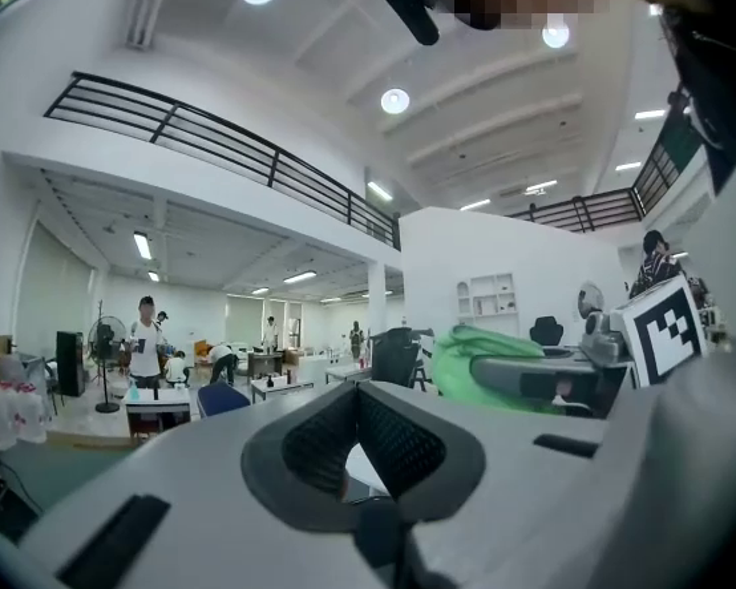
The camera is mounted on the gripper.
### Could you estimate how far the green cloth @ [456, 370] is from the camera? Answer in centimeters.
Estimated at 17.5 cm.

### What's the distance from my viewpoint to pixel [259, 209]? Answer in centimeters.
It's about 191.3 cm away.

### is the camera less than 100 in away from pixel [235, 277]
No.

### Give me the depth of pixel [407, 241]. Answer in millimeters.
4323 mm, roughly.

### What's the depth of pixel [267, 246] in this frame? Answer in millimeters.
About 3150 mm from the camera.

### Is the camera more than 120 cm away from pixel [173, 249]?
Yes.

